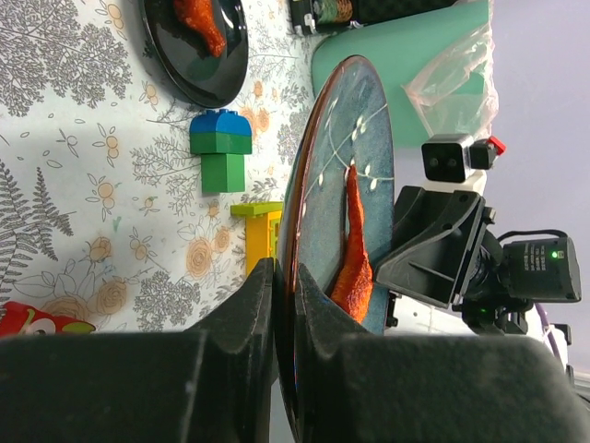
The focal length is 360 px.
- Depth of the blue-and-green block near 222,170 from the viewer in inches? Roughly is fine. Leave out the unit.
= 14
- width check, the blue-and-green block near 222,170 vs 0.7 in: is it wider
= yep
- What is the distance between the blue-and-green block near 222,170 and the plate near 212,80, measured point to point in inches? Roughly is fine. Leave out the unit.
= 4
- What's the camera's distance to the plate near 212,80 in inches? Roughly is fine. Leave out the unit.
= 14
